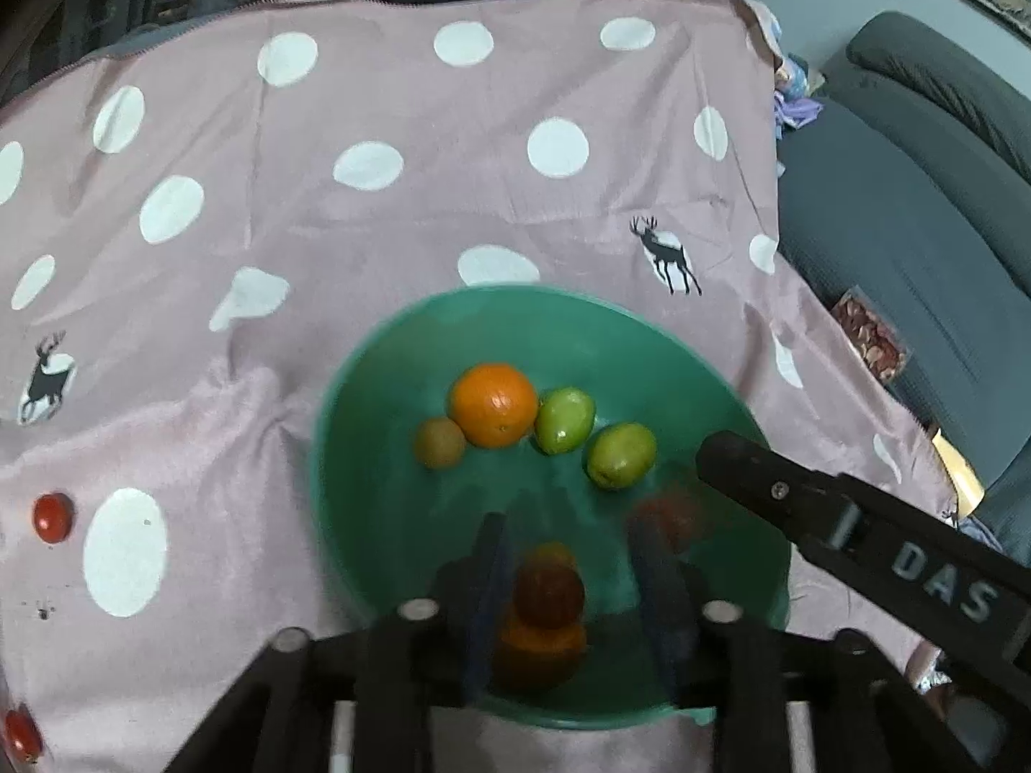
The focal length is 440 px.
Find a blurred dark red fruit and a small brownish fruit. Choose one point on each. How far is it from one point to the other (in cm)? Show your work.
Blurred dark red fruit: at (549, 593), depth ≈ 16.7 cm
Small brownish fruit: at (440, 441), depth ≈ 21.3 cm
Offset across the image ≈ 8.1 cm
Depth offset = 21.3 - 16.7 = 4.6 cm
Total distance = √(offset across the image² + depth offset²) = √(8.1² + 4.6²) = 9.3 cm
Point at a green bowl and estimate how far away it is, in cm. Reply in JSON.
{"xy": [374, 465], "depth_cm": 19.5}
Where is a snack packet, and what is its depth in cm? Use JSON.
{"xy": [871, 338], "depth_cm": 46.4}
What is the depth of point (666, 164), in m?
0.429
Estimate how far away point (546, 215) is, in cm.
40.9
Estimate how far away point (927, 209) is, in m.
0.483
